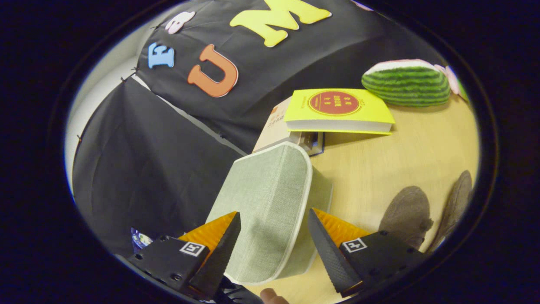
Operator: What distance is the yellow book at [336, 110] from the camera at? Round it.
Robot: 29 cm
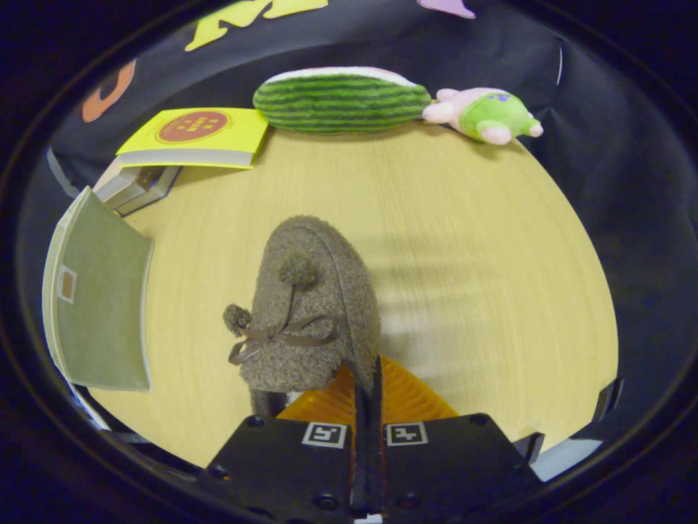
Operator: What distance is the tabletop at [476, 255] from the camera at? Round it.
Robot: 22 cm
